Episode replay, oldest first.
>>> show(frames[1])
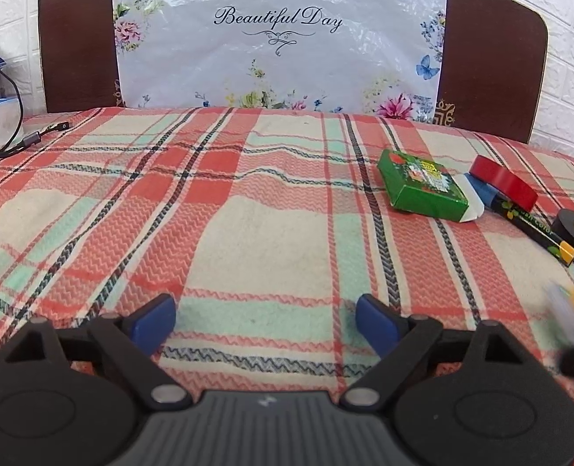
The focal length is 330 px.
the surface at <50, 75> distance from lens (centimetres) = 40.0
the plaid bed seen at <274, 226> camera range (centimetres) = 20.6
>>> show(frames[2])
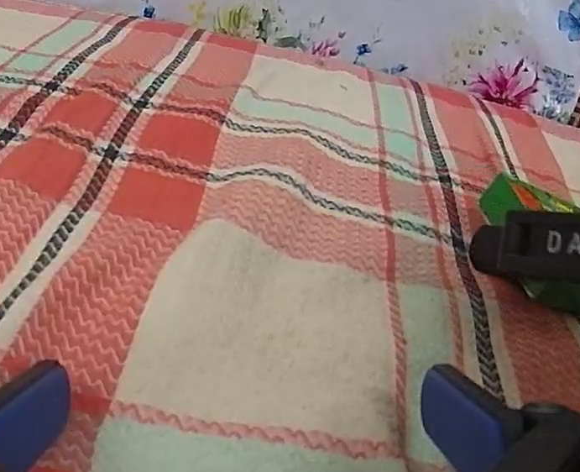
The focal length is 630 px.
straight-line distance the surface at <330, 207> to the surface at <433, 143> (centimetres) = 11.2
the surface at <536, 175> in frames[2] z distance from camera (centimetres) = 33.7
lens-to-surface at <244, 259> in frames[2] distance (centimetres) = 20.8
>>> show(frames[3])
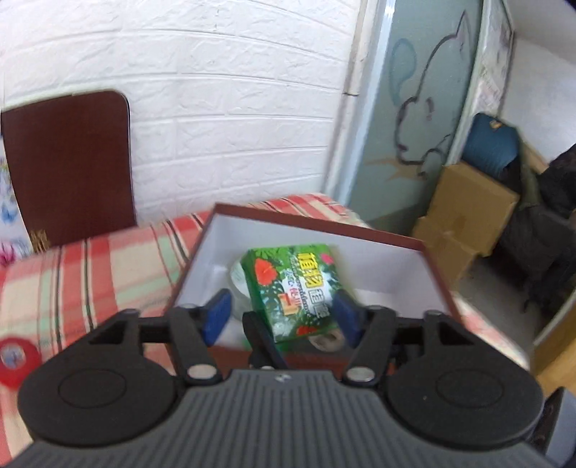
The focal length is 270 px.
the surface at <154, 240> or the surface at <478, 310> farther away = surface at <478, 310>
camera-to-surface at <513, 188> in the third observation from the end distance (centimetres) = 22.2
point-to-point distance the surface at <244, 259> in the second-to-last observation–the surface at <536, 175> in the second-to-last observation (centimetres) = 20.6
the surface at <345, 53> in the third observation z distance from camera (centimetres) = 51.8
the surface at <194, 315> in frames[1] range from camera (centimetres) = 14.7
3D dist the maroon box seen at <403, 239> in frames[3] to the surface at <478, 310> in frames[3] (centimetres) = 124.1
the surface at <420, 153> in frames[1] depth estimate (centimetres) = 32.4
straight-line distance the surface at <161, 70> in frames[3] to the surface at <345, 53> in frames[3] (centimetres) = 42.0
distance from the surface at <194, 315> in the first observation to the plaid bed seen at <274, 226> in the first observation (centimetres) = 8.1
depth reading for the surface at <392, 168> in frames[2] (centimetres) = 29.2
